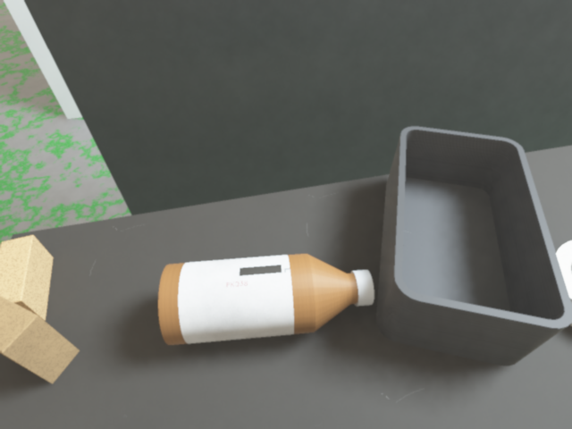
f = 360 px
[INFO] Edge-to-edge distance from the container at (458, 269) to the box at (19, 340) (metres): 0.261
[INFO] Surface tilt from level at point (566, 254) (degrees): 0
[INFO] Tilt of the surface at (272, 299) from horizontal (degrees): 35
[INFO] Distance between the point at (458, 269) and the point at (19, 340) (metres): 0.373
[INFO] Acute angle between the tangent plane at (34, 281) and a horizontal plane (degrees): 90
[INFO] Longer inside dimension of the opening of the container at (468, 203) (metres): 0.205
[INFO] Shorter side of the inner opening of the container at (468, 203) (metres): 0.112
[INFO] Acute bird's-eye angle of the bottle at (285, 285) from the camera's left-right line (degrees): 5
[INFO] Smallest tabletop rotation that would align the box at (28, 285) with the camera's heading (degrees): 18
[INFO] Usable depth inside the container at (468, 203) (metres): 0.070
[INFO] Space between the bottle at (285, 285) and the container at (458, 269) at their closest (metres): 0.009
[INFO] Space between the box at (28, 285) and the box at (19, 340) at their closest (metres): 0.007
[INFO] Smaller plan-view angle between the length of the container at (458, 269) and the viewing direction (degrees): 14
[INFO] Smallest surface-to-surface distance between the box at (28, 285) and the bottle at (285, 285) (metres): 0.122
